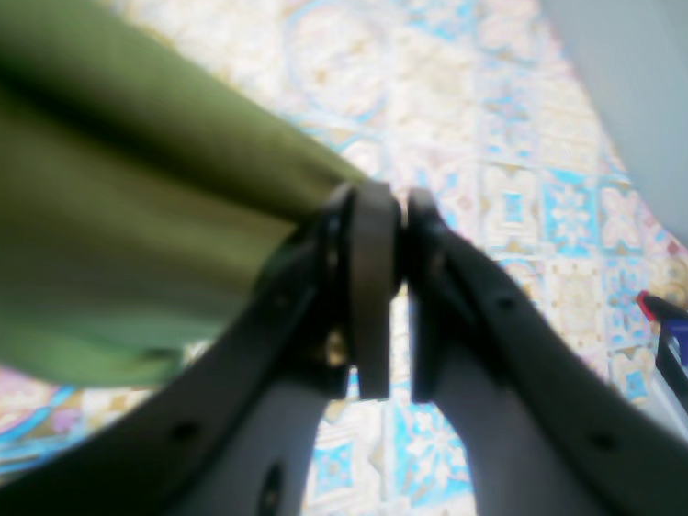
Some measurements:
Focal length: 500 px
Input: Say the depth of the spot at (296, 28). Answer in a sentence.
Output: The z-distance from the camera to the spot at (296, 28) is 13 inches.
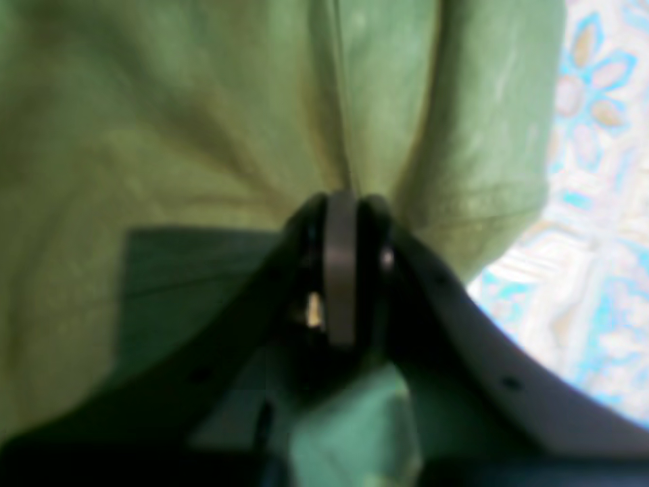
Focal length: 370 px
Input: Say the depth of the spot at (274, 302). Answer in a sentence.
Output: The z-distance from the camera to the spot at (274, 302) is 3 inches.
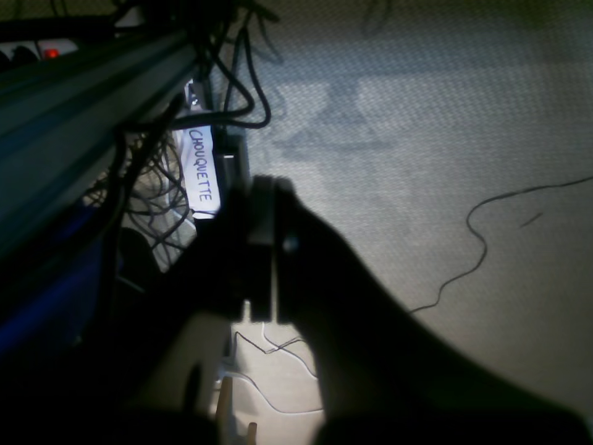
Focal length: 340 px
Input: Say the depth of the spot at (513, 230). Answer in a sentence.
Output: The z-distance from the camera to the spot at (513, 230) is 30 inches.
